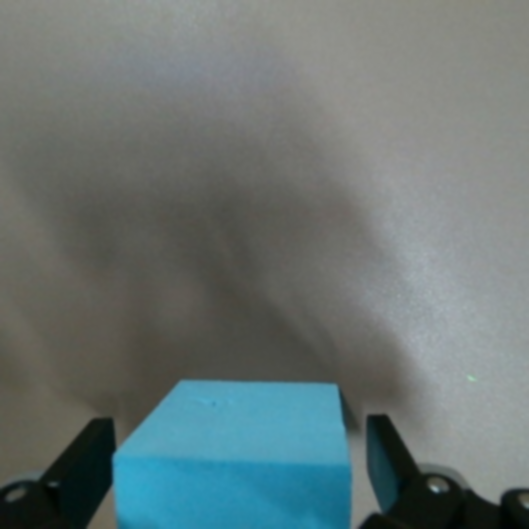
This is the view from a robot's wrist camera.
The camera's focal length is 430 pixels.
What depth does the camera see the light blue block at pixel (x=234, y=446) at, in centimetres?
10.9
